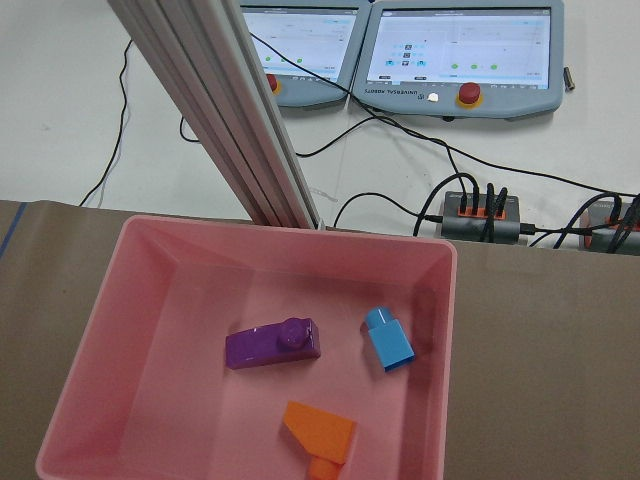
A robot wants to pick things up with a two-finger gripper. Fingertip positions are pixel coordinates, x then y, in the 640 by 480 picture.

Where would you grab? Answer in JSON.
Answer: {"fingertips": [[267, 318], [270, 371]]}

